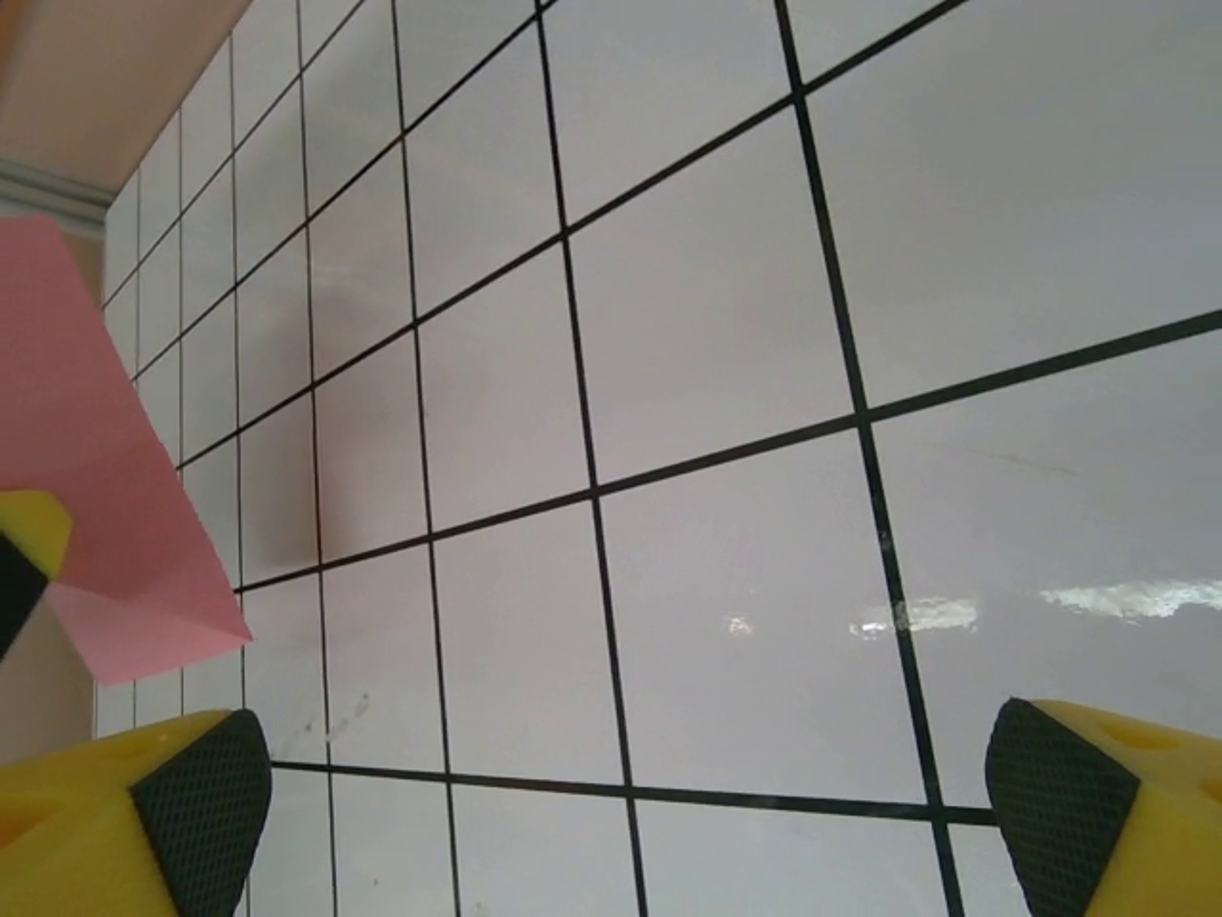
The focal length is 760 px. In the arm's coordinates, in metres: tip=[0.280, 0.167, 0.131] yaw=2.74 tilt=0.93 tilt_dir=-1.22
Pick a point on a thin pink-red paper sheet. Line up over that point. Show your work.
Thin pink-red paper sheet: pixel (142, 600)
Going straight down, the gripper lands at: (964, 663)
Offset right in the image ≈ -0.266 m
Offset up in the image ≈ 0.017 m
Image right, in the arm's axes = (cos(yaw), sin(yaw)) = (cos(2.74), sin(2.74)) = (-0.920, 0.391)
Image up, in the arm's axes = (-sin(yaw), cos(yaw)) = (-0.391, -0.920)
Move = offset right × image right + offset up × image up = -0.266 × (-0.920, 0.391) + 0.017 × (-0.391, -0.920) = (0.238, -0.120) m
Target = tip + move = (0.280, 0.167) + (0.238, -0.120) = (0.518, 0.047) m
Length of the move = √(0.238² + (-0.120)²) = 0.267 m
Lined up already (within 0.02 m)? 0.267 ≥ 0.02, so no
